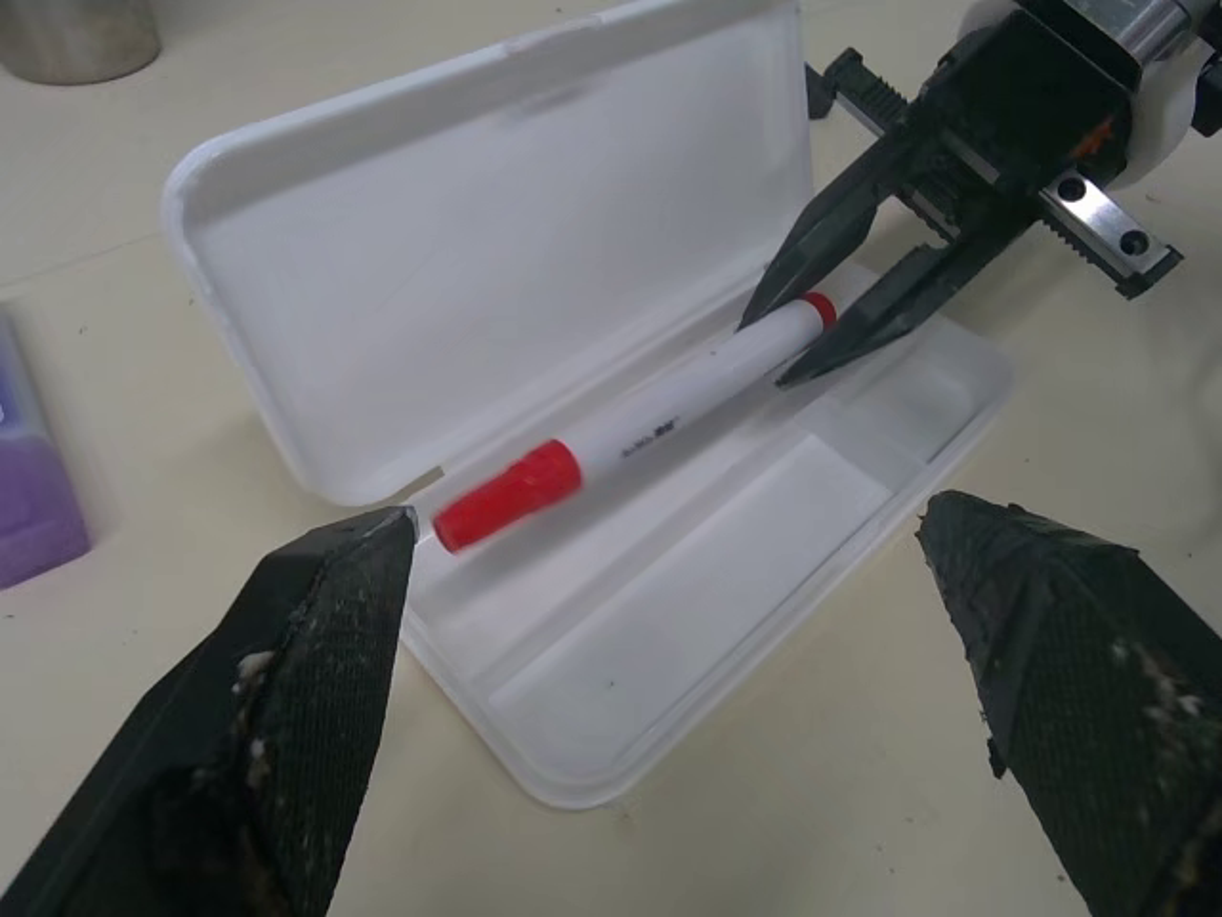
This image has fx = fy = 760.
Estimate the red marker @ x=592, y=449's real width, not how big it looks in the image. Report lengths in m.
0.015
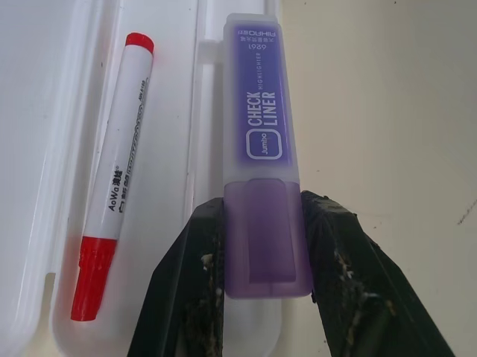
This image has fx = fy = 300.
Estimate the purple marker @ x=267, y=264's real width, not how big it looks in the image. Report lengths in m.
0.024
